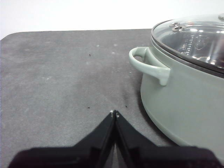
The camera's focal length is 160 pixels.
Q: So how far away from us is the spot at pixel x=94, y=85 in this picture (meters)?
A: It's 0.373 m away.
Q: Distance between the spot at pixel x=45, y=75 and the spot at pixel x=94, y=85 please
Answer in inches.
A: Looks like 5.2 in.
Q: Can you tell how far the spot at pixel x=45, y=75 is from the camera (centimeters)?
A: Maybe 40.4 cm.
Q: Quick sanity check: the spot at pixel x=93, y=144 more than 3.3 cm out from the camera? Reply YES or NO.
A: YES
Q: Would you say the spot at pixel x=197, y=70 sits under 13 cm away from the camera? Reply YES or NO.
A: NO
